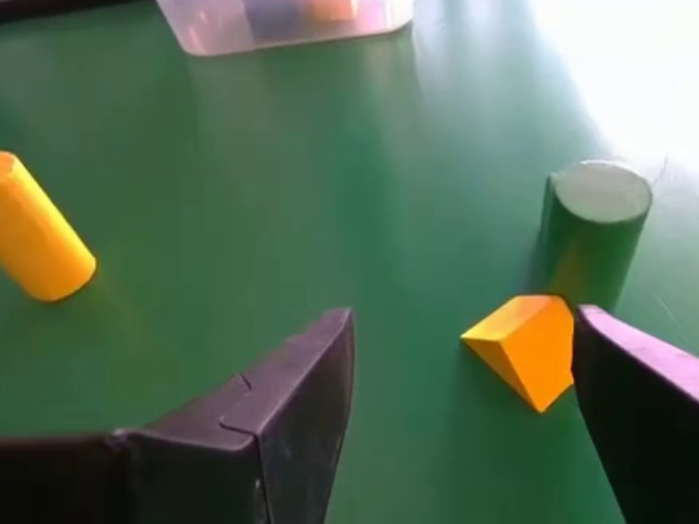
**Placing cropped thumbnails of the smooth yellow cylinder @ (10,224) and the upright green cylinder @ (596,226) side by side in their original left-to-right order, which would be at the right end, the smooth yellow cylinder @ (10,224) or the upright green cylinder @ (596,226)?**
The upright green cylinder

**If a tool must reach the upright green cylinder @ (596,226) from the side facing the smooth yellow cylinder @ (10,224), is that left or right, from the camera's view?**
Left

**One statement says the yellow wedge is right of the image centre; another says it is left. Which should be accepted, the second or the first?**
The first

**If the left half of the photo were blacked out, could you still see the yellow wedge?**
Yes

